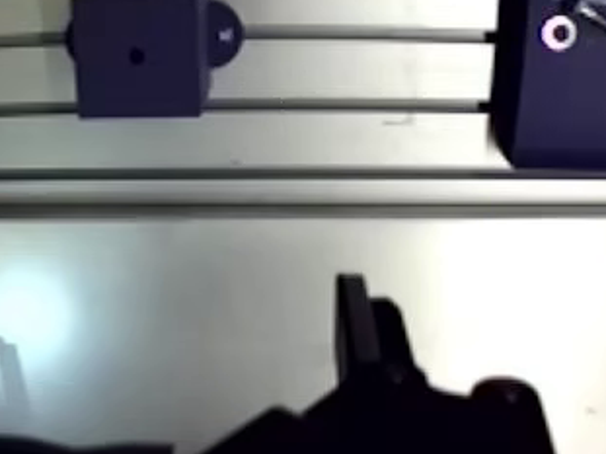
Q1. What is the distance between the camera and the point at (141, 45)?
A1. 41.4 cm

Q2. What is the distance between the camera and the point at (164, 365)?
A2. 58.2 cm

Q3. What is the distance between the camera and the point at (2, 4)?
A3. 46.4 cm

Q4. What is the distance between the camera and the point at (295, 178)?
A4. 53.1 cm

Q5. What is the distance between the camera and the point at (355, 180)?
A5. 53.4 cm

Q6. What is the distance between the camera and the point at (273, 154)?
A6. 52.0 cm

